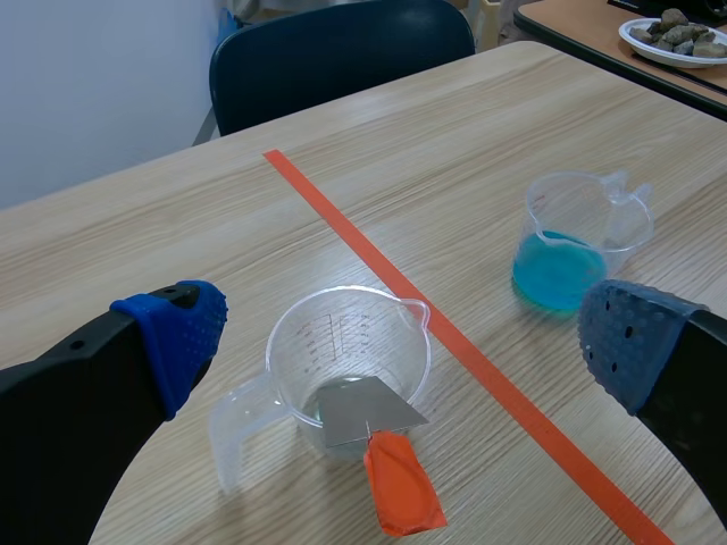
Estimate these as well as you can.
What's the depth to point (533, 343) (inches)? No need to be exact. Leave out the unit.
14
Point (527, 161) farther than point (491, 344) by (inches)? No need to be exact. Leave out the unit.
7
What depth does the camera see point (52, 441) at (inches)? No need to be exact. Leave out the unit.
3
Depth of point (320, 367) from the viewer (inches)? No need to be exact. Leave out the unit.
13
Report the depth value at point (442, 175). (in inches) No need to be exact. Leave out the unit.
20
